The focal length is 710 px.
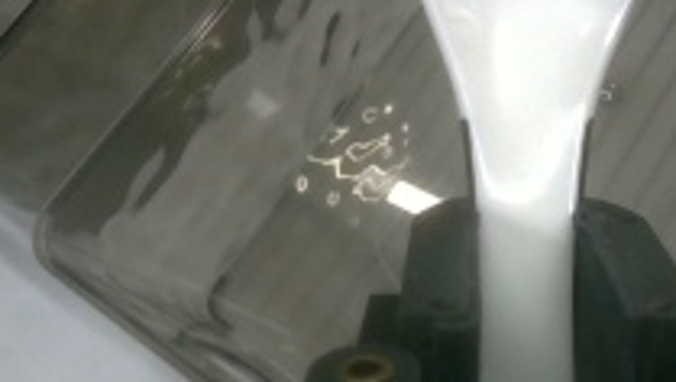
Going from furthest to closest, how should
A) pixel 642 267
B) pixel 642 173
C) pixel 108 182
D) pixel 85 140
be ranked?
pixel 85 140 > pixel 642 173 > pixel 108 182 > pixel 642 267

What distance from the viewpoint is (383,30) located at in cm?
23.9

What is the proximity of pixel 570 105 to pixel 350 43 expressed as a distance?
0.153m

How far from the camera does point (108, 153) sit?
172mm

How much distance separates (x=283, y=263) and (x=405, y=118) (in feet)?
0.204

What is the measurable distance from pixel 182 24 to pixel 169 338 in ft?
0.368

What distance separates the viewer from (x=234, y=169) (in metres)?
0.212

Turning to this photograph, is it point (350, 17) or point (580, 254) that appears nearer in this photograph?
point (580, 254)

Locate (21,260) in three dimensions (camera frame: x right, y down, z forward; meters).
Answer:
(-0.107, 0.024, 0.263)

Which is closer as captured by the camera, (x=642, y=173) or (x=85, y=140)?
(x=642, y=173)

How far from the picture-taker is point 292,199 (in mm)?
237

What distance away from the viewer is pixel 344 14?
217 mm

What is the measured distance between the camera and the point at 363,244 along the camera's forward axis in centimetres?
22.4

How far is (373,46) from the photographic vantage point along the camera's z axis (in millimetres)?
239

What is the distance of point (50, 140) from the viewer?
21.6 centimetres

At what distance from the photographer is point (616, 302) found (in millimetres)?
68

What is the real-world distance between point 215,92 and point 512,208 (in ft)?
0.400

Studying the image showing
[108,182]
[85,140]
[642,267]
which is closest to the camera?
[642,267]

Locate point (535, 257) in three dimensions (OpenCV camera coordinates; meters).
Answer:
(0.024, 0.008, 0.082)

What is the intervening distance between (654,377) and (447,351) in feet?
0.068

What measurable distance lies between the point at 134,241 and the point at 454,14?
0.128 meters

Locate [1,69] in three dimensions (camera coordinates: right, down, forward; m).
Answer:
(-0.082, -0.030, 0.193)
